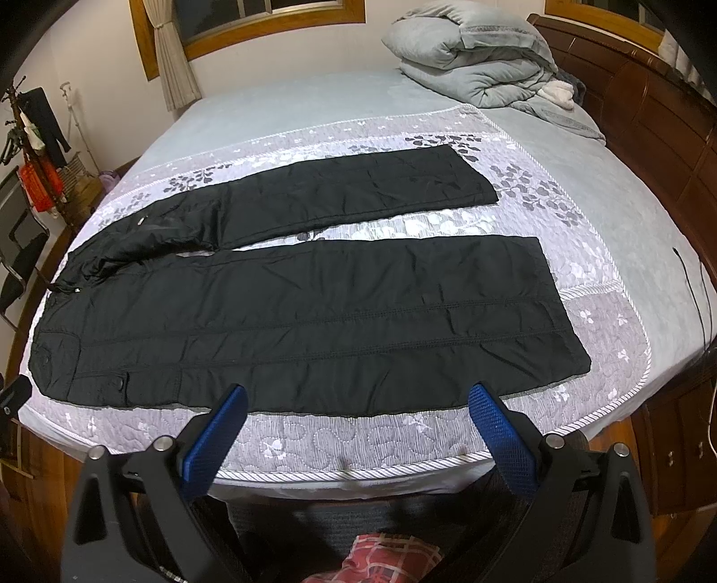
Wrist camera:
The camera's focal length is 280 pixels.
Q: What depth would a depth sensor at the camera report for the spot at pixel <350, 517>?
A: 540 mm
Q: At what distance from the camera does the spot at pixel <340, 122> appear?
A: 652 mm
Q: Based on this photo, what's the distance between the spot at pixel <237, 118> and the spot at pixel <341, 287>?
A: 955 mm
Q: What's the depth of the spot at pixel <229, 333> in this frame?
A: 277 mm
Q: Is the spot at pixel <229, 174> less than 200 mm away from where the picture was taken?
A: no
